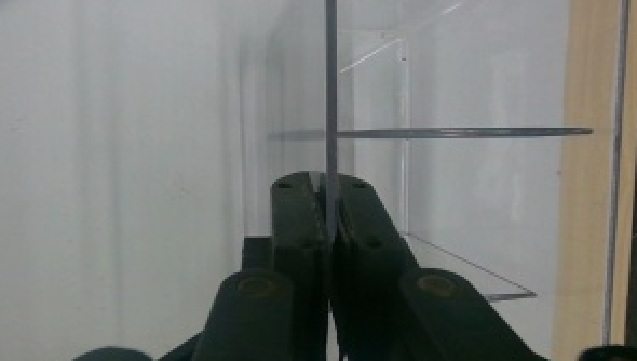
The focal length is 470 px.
> Which is farther out, the box near (445, 65) or the spot at pixel (288, 184)?
The box near (445, 65)
> Tell me: the spot at pixel (180, 119) or the spot at pixel (627, 178), which is nearer the camera?
The spot at pixel (180, 119)
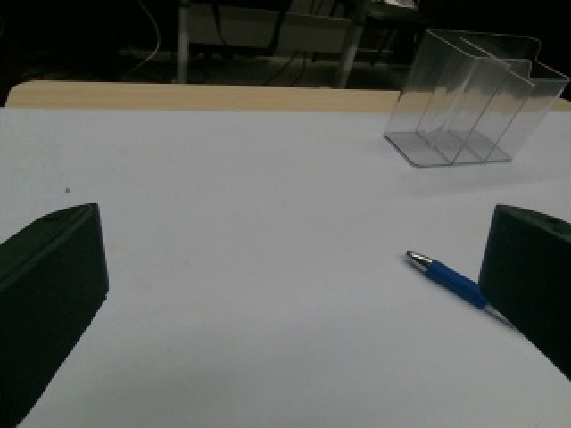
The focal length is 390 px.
> Which is farther out, the spot at pixel (38, 125) or the pen near (446, 279)?
The spot at pixel (38, 125)
> Tell me: the organiser near (471, 98) or the spot at pixel (259, 366), which is nearer the camera?
The spot at pixel (259, 366)
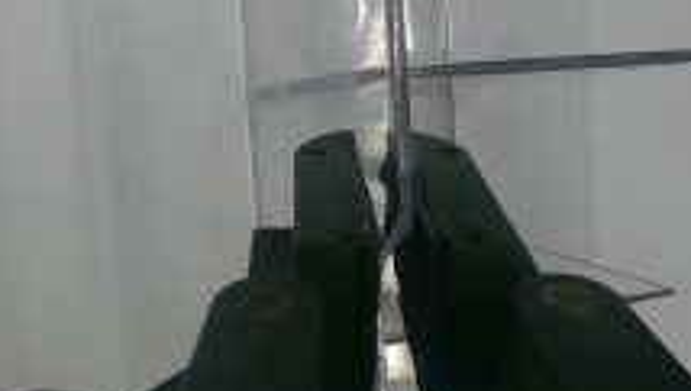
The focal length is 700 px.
> Which is farther out, the spot at pixel (159, 353) or the spot at pixel (515, 324)?
The spot at pixel (159, 353)
> Tell me: the spot at pixel (544, 69) or the spot at pixel (8, 214), which is nearer the camera?
The spot at pixel (8, 214)
